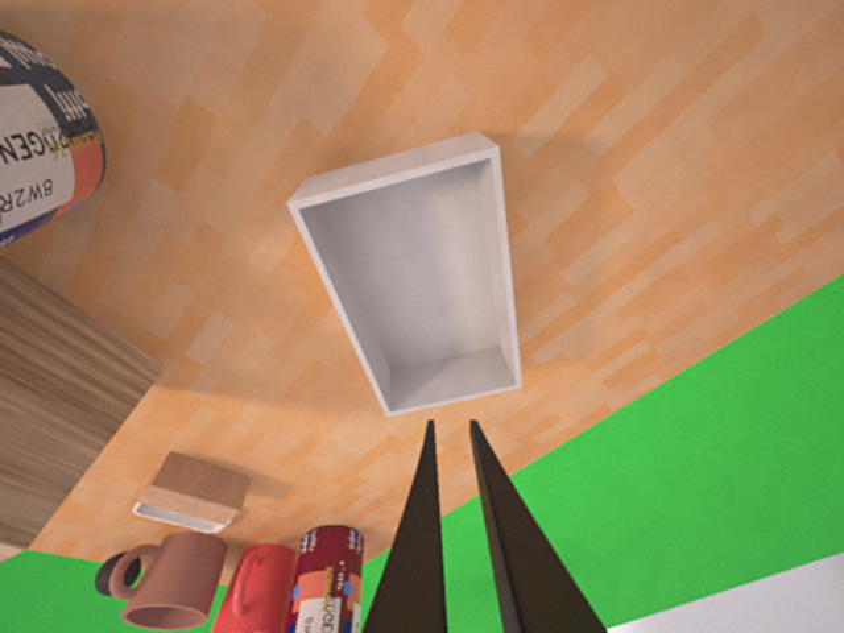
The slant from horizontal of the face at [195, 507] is 0°.
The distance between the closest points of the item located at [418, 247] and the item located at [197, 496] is 18.9 cm.
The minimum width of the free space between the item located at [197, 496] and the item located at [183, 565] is 9.6 cm.
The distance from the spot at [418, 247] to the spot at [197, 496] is 28.3 cm.
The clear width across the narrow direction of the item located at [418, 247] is 8.4 cm.
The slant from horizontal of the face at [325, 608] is 90°.
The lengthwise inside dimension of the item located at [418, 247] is 13.9 cm.
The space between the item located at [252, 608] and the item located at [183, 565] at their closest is 0.7 cm.
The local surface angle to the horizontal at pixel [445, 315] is 0°.
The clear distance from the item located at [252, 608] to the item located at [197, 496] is 7.6 cm.
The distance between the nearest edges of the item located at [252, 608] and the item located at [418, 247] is 27.9 cm.
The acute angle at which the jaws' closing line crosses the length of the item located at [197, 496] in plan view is 42°.
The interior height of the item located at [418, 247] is 4.0 cm.
